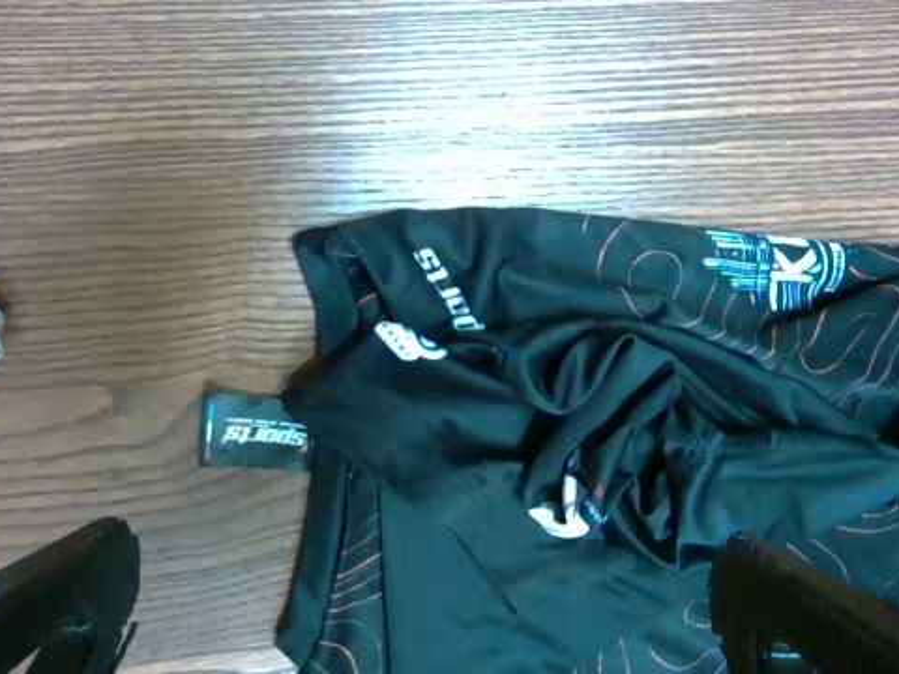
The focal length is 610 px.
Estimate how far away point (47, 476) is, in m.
0.237
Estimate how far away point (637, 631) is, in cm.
28.3
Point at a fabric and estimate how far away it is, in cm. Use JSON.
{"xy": [607, 390], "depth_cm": 25.0}
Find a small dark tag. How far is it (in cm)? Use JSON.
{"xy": [253, 439], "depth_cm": 24.5}
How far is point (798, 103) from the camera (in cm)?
25.4
